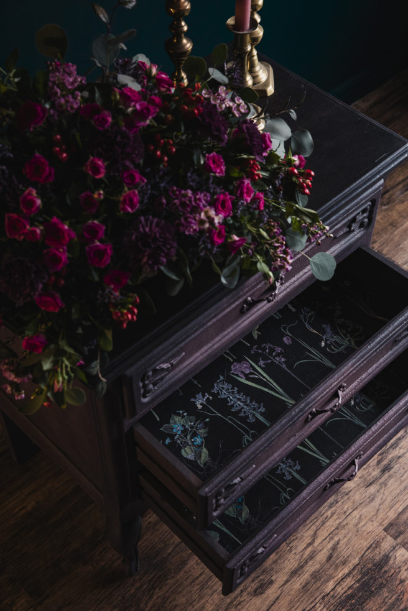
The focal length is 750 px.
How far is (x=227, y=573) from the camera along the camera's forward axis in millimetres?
1183

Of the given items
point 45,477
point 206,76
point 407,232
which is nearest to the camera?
point 206,76

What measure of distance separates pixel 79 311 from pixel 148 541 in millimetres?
820

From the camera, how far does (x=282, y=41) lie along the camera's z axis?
6.89ft

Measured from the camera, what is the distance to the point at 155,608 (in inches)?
60.3

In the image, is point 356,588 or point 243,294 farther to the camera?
point 356,588

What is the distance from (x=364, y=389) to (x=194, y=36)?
3.16ft

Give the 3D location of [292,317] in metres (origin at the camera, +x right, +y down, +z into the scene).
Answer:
(0.17, 0.02, 1.44)

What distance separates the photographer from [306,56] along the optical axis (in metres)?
2.20

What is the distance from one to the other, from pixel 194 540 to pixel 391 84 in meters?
1.84

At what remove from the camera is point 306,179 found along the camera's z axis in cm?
112

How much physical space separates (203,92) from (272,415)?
0.56 metres

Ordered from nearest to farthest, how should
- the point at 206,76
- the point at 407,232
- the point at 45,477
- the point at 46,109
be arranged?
the point at 46,109, the point at 206,76, the point at 45,477, the point at 407,232

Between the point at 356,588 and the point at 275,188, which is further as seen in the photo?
the point at 356,588

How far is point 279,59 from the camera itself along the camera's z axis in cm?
213

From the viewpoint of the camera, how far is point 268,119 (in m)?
1.27

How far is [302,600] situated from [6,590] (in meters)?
0.61

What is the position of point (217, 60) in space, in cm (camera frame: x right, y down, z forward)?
(2, -36, 112)

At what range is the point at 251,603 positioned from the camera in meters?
1.54

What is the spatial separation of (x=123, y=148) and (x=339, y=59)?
5.27 feet

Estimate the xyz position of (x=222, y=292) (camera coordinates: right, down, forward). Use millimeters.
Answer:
(28, -20, 1131)

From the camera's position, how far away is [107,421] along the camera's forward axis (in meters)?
1.14

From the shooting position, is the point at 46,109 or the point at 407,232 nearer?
the point at 46,109
